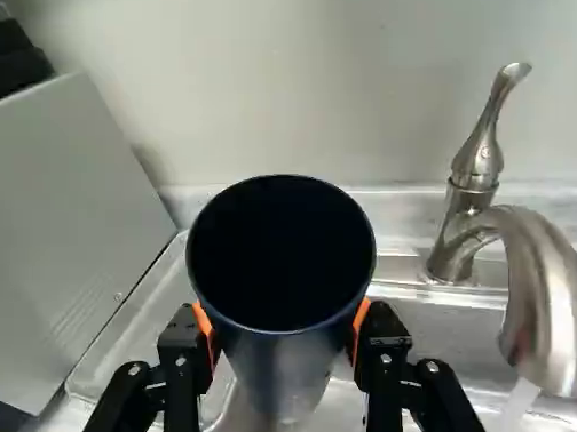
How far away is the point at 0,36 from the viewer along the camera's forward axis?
0.316 meters

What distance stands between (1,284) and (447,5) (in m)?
0.560

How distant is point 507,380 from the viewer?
0.412 metres

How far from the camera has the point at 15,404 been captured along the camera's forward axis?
0.890 feet

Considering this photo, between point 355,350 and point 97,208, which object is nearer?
point 355,350

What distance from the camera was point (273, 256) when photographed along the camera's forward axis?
6.14 inches

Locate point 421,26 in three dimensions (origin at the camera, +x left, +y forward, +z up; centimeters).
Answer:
(-15.0, 33.0, 21.2)

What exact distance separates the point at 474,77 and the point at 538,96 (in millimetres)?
81

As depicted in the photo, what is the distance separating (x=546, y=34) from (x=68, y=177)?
57.8 centimetres

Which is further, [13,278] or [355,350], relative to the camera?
[13,278]

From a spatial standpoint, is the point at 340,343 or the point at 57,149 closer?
the point at 340,343

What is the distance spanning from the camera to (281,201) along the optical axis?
0.139 metres

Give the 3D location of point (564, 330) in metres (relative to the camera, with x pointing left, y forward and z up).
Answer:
(-0.149, 0.143, -0.062)

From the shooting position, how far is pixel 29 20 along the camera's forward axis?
41.8 cm

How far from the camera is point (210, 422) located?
0.275 m

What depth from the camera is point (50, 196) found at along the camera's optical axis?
0.324m

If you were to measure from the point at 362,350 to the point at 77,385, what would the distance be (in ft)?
1.331
